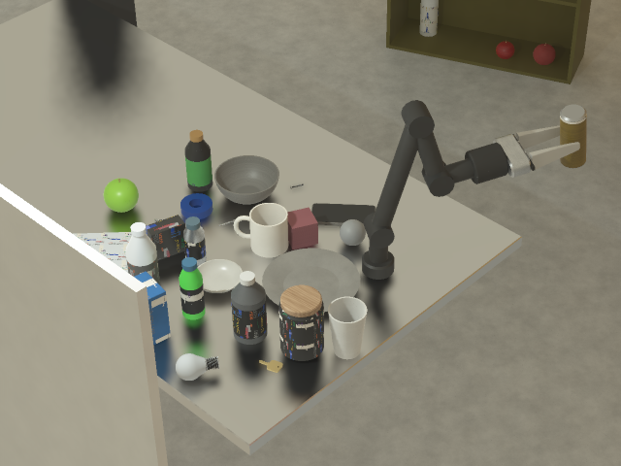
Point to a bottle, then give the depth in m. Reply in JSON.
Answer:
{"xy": [248, 310], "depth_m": 2.657}

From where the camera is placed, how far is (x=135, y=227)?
8.875 ft

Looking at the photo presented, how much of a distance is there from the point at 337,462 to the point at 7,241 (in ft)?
4.273

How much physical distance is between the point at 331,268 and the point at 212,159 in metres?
0.485

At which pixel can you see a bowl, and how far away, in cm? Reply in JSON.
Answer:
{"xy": [219, 275], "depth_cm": 287.3}

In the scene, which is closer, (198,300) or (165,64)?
(198,300)

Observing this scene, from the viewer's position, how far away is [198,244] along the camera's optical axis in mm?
2869

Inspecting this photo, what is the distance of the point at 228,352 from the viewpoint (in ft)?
8.856

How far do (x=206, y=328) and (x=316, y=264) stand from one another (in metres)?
0.293

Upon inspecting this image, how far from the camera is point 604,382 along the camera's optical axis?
3530 mm

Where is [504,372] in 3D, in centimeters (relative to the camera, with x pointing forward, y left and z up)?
(356.4, -50.7, -36.5)

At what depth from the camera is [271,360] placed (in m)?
2.676

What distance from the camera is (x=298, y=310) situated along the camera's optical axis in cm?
259.7

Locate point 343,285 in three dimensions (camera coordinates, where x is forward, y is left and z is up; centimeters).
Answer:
(283.6, -7.0, -11.0)

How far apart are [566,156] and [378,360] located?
101.9cm

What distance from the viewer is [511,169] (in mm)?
2711

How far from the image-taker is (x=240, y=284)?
265.5cm

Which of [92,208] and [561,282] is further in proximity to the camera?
[561,282]

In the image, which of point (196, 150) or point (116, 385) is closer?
point (116, 385)
